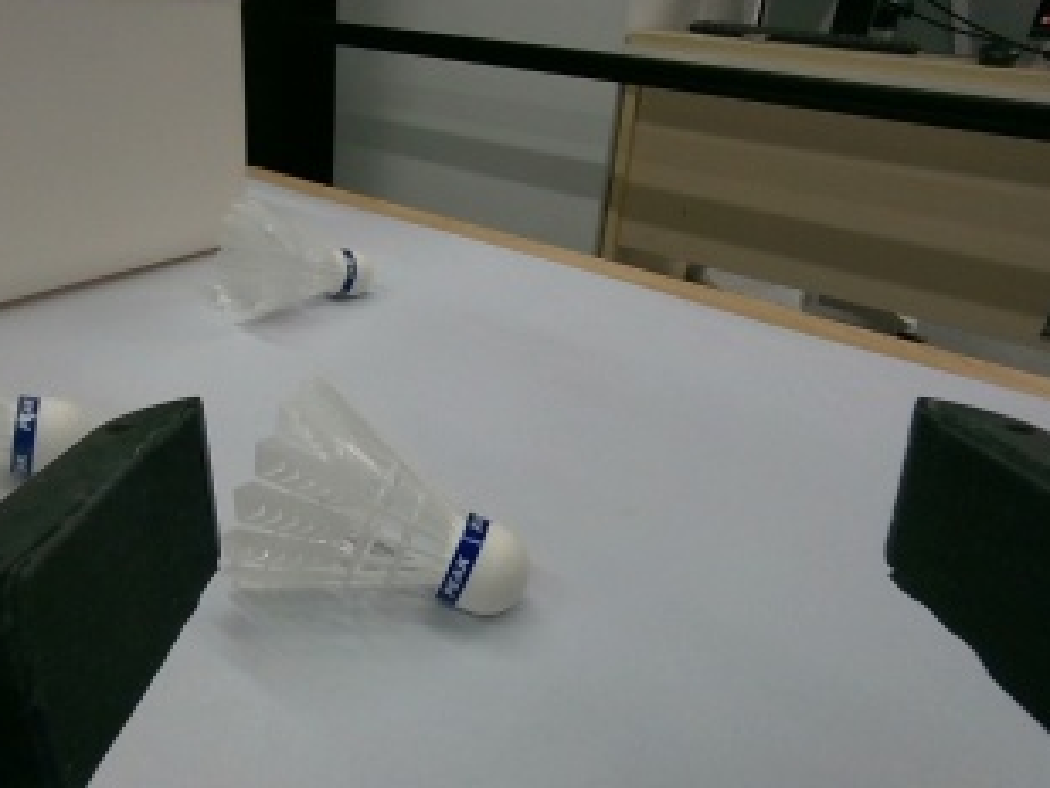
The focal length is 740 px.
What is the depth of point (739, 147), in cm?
137.5
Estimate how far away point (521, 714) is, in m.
0.180
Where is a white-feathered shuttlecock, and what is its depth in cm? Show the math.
Location: (276, 270)
Opposite edges: (264, 315), (306, 238)
Apparent size = √((306 - 264)² + (315 - 238)²) = 88 px
Physical size ≈ 4.9 cm
Depth = focal length · physical size / apparent size = 740 · 4.9 / 88 = 41.2 cm
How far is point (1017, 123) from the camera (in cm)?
88.3
